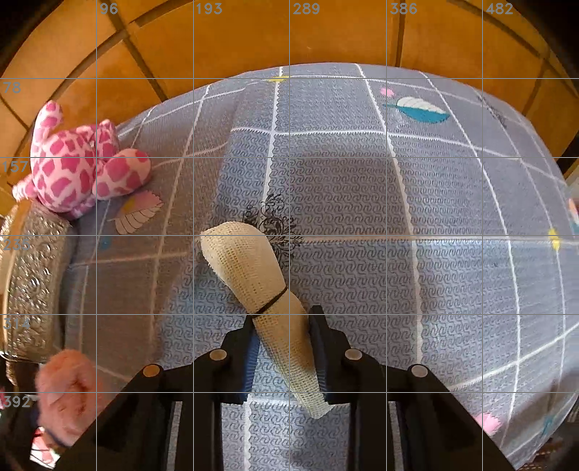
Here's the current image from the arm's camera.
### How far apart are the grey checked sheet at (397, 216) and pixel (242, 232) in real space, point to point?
108 mm

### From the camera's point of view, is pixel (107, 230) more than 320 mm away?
no

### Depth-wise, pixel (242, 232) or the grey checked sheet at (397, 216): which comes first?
pixel (242, 232)

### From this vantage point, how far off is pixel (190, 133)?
207 mm

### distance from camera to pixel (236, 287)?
102 mm

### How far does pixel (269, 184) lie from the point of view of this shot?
166 mm

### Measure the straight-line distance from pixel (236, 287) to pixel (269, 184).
95 mm

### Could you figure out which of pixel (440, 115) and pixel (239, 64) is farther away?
pixel (239, 64)

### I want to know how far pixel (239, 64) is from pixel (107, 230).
299 mm

